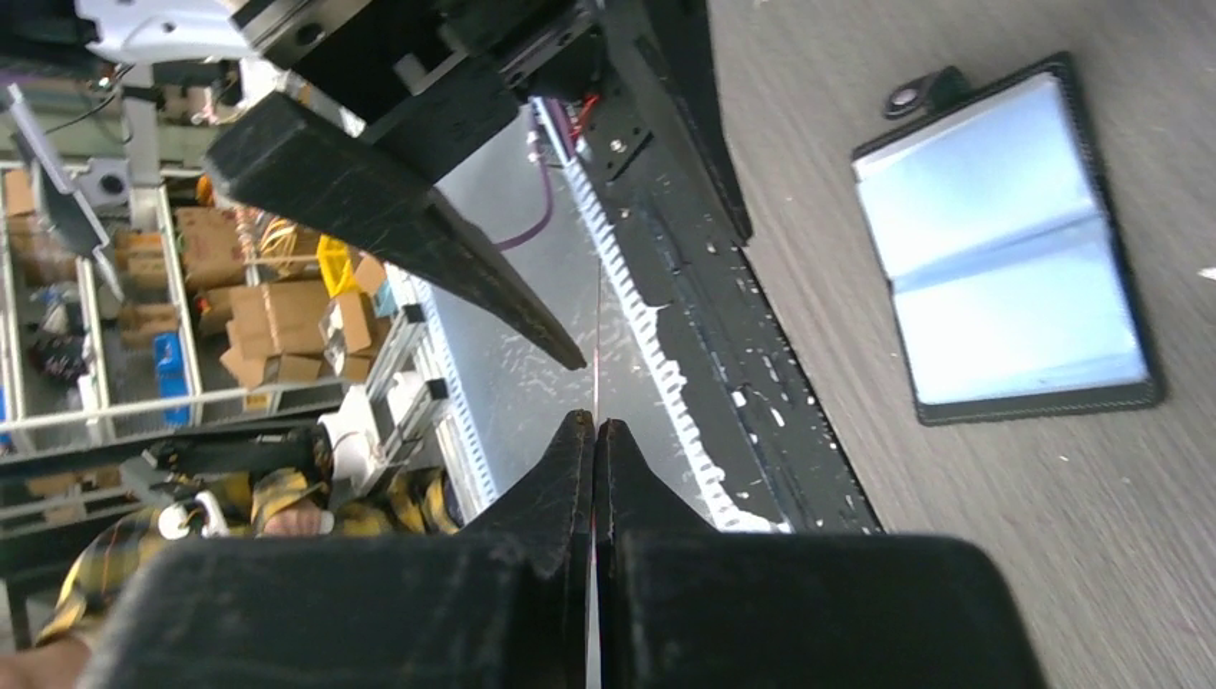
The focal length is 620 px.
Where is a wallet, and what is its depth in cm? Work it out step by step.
Location: (981, 180)
Opposite edges: (950, 68), (1043, 415)
Apparent size = sqrt((1043 - 950)**2 + (415 - 68)**2) = 359 px
Real size ~ 17.3 cm
Distance from the camera = focal length * real size / apparent size = 620 * 17.3 / 359 = 29.9 cm
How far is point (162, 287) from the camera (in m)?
3.669
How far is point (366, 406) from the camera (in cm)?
104.0
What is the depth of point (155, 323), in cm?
359.5
